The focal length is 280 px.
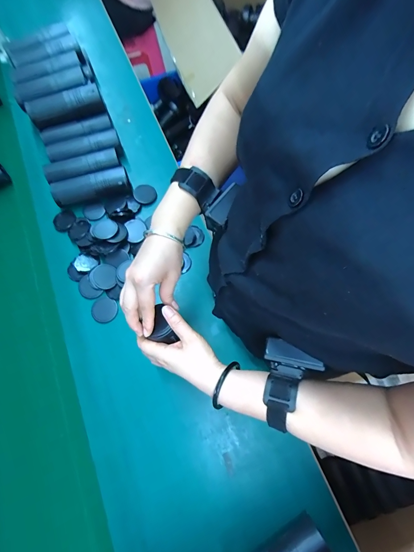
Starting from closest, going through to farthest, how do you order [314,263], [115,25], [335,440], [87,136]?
[314,263] → [335,440] → [87,136] → [115,25]

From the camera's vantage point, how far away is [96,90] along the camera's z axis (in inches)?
25.00

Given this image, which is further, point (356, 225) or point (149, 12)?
point (149, 12)

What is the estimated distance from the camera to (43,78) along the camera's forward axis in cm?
65.1

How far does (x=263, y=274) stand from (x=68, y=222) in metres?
0.522

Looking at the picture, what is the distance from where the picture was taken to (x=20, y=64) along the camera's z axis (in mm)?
671

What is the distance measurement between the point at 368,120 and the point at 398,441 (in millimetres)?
264

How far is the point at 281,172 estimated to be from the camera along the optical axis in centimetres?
19.6

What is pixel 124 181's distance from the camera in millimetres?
615

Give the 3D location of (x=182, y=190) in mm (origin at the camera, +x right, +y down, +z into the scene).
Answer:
(-32, -111, 362)

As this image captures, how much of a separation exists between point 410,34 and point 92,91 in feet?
2.219

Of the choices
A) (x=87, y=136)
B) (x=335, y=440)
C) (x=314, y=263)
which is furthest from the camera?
(x=87, y=136)

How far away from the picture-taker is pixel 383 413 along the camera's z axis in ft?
0.869

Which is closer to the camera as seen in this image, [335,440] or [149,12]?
[335,440]

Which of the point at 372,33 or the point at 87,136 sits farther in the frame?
the point at 87,136

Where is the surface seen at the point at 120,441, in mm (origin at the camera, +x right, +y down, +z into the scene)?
(-263, 505, 851)

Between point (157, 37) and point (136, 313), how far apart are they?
174.8cm

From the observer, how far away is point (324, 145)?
0.573ft

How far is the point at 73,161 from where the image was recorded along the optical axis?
24.47 inches

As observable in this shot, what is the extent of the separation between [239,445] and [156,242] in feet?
1.220

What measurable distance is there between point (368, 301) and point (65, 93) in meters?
0.757

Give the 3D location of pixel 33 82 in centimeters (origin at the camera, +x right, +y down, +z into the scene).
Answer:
(-40.2, -44.7, 64.4)

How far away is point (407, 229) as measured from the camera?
0.470 feet
